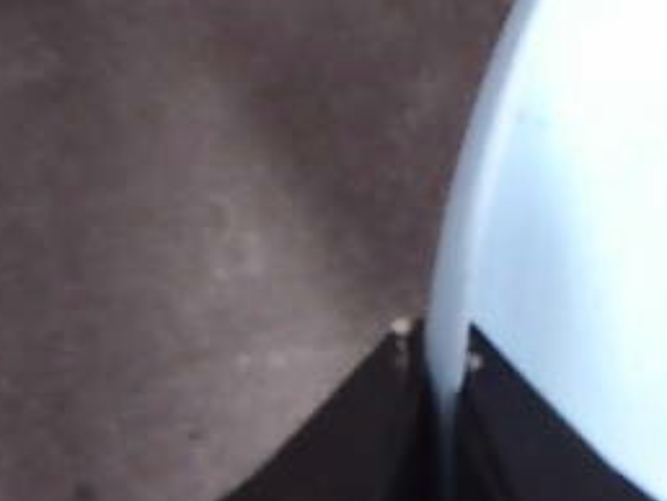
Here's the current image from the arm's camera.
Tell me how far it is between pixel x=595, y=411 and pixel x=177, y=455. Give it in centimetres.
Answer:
15.6
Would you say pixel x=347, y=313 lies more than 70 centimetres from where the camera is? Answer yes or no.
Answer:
no
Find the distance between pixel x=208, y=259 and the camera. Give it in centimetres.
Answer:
30.4
